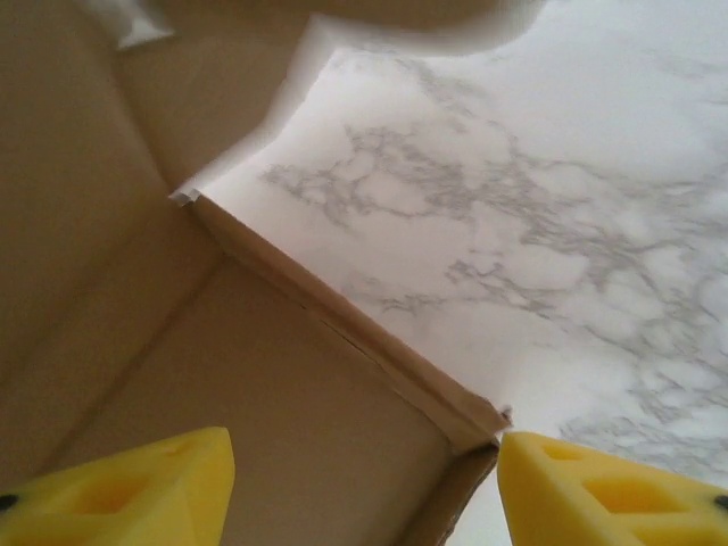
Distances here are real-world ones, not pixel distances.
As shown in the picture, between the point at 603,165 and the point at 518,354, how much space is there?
11.1 cm

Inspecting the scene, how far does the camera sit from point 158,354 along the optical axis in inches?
8.56

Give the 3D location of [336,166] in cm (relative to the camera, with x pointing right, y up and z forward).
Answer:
(-1.5, 6.1, 25.0)

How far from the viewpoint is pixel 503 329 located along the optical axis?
21.3 centimetres

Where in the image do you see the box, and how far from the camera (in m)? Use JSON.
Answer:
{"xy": [273, 444], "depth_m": 0.203}

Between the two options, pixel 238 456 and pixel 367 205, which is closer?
pixel 238 456

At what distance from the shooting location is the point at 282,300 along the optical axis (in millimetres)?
227

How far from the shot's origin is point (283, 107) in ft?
0.876

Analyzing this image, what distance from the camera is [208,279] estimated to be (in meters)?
0.230

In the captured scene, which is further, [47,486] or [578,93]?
[578,93]

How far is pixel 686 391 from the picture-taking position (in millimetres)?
195

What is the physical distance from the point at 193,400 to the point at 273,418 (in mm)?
39

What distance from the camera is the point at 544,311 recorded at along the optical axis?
213 millimetres

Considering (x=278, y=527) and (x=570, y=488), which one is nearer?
(x=570, y=488)

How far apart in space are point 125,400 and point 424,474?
143mm

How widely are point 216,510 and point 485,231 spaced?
0.183 meters

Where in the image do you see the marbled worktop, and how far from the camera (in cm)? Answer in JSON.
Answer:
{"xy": [546, 228], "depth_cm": 22.5}

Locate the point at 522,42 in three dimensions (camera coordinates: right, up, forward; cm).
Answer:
(9.4, 13.8, 26.1)

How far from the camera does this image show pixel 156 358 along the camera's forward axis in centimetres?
21.7
